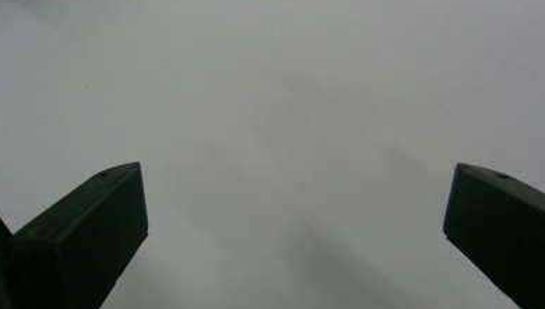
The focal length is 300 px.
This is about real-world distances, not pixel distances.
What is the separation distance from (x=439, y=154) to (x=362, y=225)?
62mm

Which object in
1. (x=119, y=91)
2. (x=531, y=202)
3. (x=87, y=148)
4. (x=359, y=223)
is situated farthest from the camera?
(x=119, y=91)

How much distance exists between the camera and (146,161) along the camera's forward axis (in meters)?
0.180

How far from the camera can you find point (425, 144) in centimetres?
17.6

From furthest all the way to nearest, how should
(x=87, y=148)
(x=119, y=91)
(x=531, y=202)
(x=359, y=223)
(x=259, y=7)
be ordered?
(x=259, y=7) > (x=119, y=91) > (x=87, y=148) > (x=359, y=223) > (x=531, y=202)

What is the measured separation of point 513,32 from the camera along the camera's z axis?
21.3cm

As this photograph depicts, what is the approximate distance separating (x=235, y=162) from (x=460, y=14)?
0.646ft

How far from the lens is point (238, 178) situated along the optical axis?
17.1 centimetres

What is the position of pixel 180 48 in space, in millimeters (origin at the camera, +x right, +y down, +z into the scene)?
(-68, -79, 224)

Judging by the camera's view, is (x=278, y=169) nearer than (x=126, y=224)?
No

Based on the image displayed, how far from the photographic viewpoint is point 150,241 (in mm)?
157

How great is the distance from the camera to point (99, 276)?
0.066 m

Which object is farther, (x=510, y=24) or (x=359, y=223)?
(x=510, y=24)

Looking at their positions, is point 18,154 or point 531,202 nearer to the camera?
point 531,202

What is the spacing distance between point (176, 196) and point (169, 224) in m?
0.016

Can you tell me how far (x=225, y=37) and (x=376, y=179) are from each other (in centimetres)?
14.9

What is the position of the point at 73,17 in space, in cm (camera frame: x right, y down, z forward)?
(-16.6, -11.4, 24.8)

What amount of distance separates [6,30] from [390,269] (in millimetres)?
333

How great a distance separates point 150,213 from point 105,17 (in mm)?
181

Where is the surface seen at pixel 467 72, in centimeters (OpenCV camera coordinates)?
(12.6, -5.3, 19.9)

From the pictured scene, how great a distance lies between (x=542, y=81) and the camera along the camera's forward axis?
192 millimetres

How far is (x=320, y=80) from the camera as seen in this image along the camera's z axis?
20.2 centimetres

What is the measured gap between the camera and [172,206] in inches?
6.52
